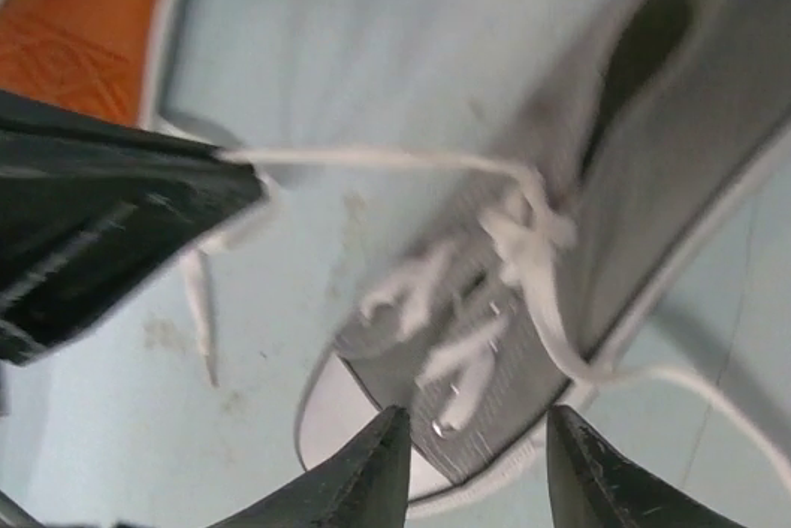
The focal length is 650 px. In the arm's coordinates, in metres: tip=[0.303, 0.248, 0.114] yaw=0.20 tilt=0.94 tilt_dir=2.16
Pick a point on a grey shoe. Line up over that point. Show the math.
Grey shoe: at (669, 103)
Where the gripper would land: (578, 386)
Offset right in the image ≈ 0.032 m
Offset up in the image ≈ 0.083 m
Image right, in the arm's axes = (cos(yaw), sin(yaw)) = (cos(0.20), sin(0.20)) = (0.980, 0.199)
Image up, in the arm's axes = (-sin(yaw), cos(yaw)) = (-0.199, 0.980)
Move = offset right * image right + offset up * image up = 0.032 * (0.980, 0.199) + 0.083 * (-0.199, 0.980) = (0.015, 0.088) m
Goal = tip + move = (0.303, 0.248) + (0.015, 0.088) = (0.318, 0.336) m
Distance to move = sqrt(0.015^2 + 0.088^2) = 0.089 m
Lined up to begin with (within 0.02 m)? 0.089 >= 0.02, so no
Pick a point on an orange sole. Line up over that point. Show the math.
Orange sole: at (56, 48)
Where the gripper would land: (578, 386)
Offset right in the image ≈ -0.242 m
Offset up in the image ≈ 0.149 m
Image right, in the arm's axes = (cos(yaw), sin(yaw)) = (cos(0.20), sin(0.20)) = (0.980, 0.199)
Image up, in the arm's axes = (-sin(yaw), cos(yaw)) = (-0.199, 0.980)
Move = offset right * image right + offset up * image up = -0.242 * (0.980, 0.199) + 0.149 * (-0.199, 0.980) = (-0.267, 0.098) m
Goal = tip + move = (0.303, 0.248) + (-0.267, 0.098) = (0.036, 0.346) m
Distance to move = sqrt((-0.267)^2 + 0.098^2) = 0.284 m
Lined up to begin with (within 0.02 m)? 0.284 >= 0.02, so no
